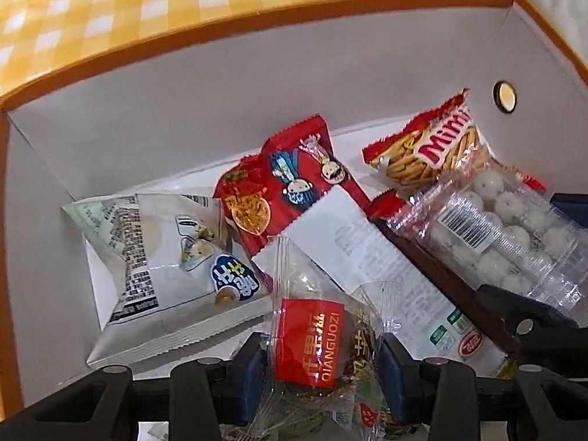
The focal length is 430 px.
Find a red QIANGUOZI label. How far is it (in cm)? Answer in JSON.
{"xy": [319, 351], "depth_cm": 12.2}
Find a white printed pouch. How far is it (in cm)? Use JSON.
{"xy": [383, 260], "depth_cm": 22.2}
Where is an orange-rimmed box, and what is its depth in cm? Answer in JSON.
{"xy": [244, 64], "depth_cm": 20.2}
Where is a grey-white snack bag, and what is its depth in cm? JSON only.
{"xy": [157, 272], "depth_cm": 18.4}
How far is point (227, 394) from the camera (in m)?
0.098
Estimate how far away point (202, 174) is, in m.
0.263
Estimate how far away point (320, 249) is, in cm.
21.9
